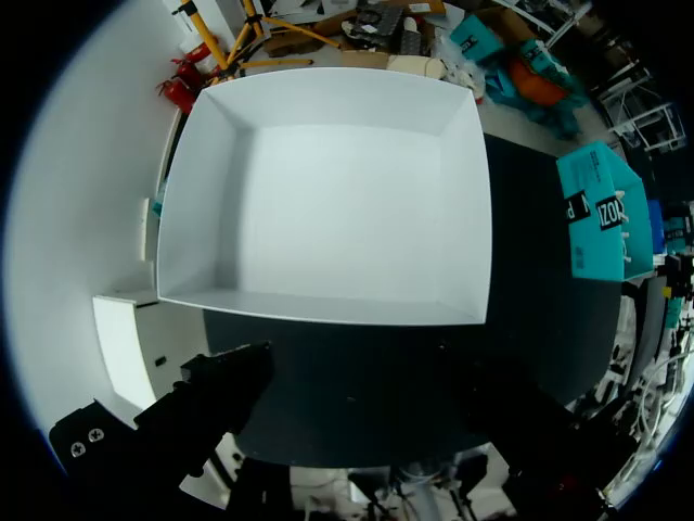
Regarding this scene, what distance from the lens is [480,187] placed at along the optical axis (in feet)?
0.714

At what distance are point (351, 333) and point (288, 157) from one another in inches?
11.88

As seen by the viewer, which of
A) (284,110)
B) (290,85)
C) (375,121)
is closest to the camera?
(290,85)

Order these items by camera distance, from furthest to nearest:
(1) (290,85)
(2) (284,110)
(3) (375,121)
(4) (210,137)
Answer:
1. (3) (375,121)
2. (2) (284,110)
3. (4) (210,137)
4. (1) (290,85)

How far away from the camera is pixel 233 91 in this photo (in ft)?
0.715

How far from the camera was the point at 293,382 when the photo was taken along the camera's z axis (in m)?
0.346

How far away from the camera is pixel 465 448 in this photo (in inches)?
13.93

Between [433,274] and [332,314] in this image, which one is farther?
[433,274]

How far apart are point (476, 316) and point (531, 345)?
0.294m

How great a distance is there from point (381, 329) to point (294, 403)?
207mm

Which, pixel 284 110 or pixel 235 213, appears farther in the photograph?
pixel 235 213

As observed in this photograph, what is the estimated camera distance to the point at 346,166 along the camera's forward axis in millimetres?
339

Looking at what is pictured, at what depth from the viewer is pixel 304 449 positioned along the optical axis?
350 mm

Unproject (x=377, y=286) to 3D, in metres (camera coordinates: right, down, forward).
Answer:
(0.037, 0.028, 0.344)

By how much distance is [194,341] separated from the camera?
0.723 metres

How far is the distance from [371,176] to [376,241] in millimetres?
104

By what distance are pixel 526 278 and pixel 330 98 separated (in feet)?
1.507

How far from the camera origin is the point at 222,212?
33.7 centimetres

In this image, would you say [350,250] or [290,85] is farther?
[350,250]

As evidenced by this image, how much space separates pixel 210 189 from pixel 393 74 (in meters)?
0.308

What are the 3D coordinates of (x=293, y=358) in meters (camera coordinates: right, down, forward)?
(-0.099, 0.149, 0.345)

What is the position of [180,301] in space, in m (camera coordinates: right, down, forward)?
(-0.193, 0.038, 0.200)

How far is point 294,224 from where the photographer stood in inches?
13.39
